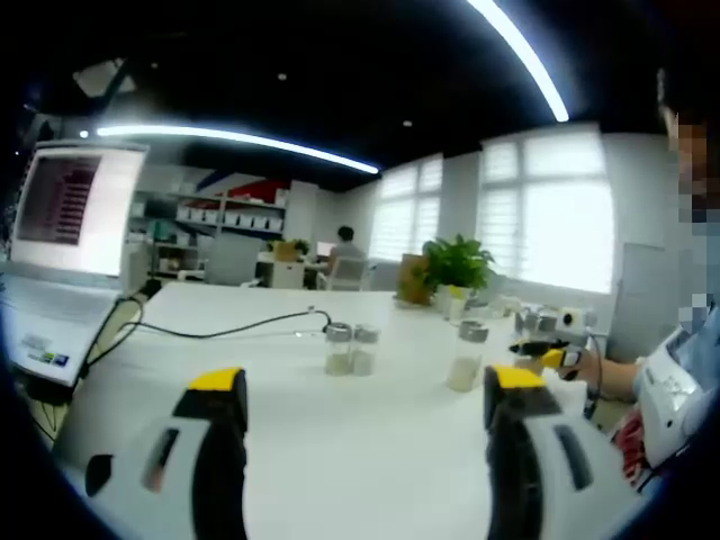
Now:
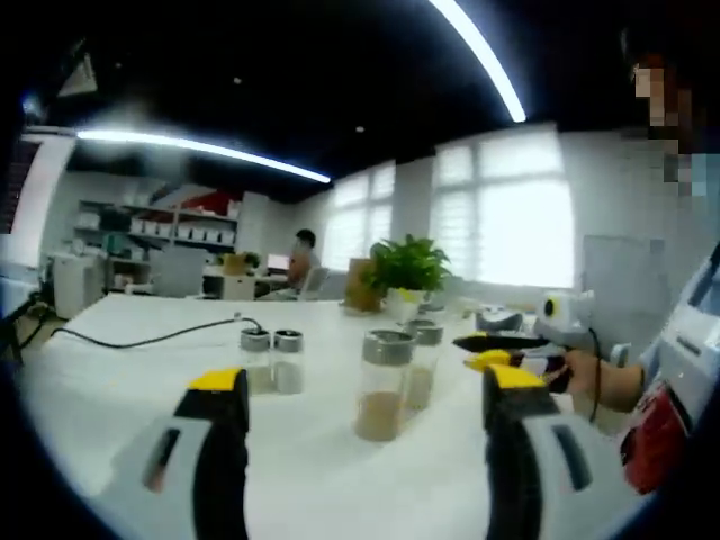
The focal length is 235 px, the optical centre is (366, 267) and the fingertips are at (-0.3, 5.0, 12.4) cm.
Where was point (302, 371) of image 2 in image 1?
[371, 358]
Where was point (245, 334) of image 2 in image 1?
[332, 327]
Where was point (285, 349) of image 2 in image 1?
[362, 340]
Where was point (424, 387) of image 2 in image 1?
[470, 375]
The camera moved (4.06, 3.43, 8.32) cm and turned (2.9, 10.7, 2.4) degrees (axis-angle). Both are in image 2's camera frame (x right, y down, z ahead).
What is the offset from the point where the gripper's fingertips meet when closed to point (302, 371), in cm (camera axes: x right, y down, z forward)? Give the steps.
Same point in image 1: (371, 358)
Lens distortion: too large to triangulate
Depth by eye ≈ 31.3 cm
Right of the camera ≈ -9.5 cm
Down from the camera ≈ 15.4 cm
Offset = (right, down, depth) − fingertips = (-9.5, 15.4, 31.3) − (-0.3, 5.0, 12.4) = (-9.2, 10.4, 18.9) cm
Between the fingers? no
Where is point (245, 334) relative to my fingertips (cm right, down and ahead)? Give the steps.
Same point in image 1: (332, 327)
Lens distortion: too large to triangulate
Depth by eye ≈ 28.4 cm
Right of the camera ≈ -16.6 cm
Down from the camera ≈ 9.3 cm
Offset = (right, down, depth) − fingertips = (-16.6, 9.3, 28.4) − (-0.3, 5.0, 12.4) = (-16.3, 4.3, 16.0) cm
Between the fingers? no
